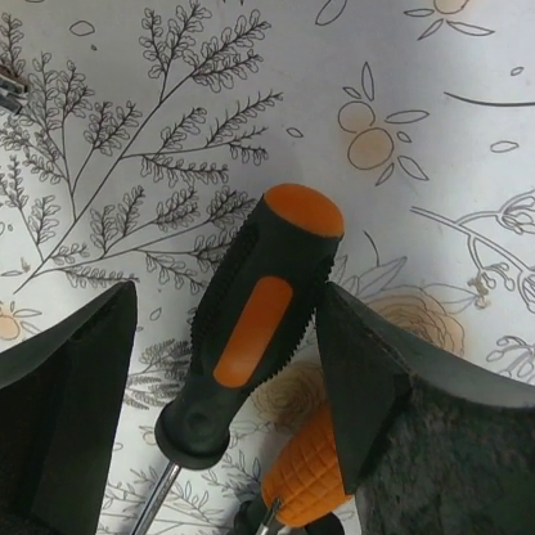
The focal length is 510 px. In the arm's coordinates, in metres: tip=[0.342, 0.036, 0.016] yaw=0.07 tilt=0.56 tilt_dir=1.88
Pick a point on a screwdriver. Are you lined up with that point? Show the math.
Screwdriver: at (264, 291)
Where the gripper would land: (224, 295)
Offset right in the image ≈ 0.013 m
Offset up in the image ≈ 0.009 m
Image right, in the arm's axes = (cos(yaw), sin(yaw)) = (cos(0.07), sin(0.07)) = (0.998, 0.070)
Image up, in the arm's axes = (-sin(yaw), cos(yaw)) = (-0.070, 0.998)
Move = offset right · image right + offset up · image up = 0.013 · (0.998, 0.070) + 0.009 · (-0.070, 0.998) = (0.012, 0.010) m
New position = tip + move = (0.342, 0.036) + (0.012, 0.010) = (0.354, 0.046) m
Length of the move = √(0.012² + 0.010²) = 0.016 m
Lined up (within 0.02 m)? 0.016 < 0.02, so yes
